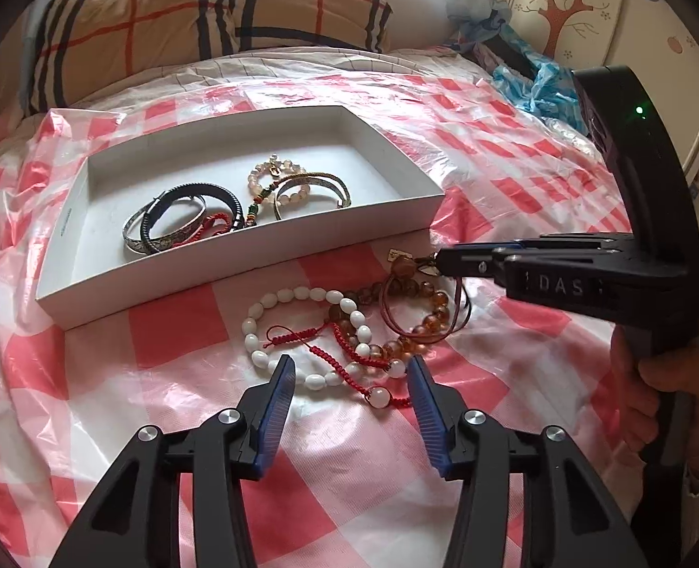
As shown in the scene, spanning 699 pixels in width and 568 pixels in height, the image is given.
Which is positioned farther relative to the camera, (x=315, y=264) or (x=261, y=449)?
(x=315, y=264)

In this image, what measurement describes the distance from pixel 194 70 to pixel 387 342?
72.0 centimetres

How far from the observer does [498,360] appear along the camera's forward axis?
154 mm

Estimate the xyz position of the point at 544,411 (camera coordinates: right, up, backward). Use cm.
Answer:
(11.2, -7.2, -12.4)

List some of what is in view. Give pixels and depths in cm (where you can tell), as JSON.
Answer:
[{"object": "white bead bracelet", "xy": [302, 294]}, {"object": "brown leather cord", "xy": [392, 312]}, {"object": "plaid pillow", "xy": [188, 29]}, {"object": "white box", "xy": [240, 265], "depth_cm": 16.0}, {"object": "red braided cord", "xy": [336, 350]}, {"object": "amber bead bracelet", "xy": [424, 312]}]

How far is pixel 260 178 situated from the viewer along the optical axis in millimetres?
227

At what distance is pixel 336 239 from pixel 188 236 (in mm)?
103

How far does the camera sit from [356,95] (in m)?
0.431

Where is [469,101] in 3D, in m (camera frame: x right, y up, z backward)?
(0.295, 0.452, -0.556)

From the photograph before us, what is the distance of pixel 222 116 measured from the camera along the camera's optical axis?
0.232 m

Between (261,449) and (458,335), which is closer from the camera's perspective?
(261,449)

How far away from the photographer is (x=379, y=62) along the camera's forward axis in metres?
0.594

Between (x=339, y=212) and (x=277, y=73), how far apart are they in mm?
575

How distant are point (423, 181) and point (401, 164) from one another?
0.031 meters

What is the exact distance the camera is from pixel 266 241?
6.12 inches

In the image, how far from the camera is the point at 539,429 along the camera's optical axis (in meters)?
0.115

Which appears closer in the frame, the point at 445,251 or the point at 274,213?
the point at 445,251

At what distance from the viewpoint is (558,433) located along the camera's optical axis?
0.195 feet
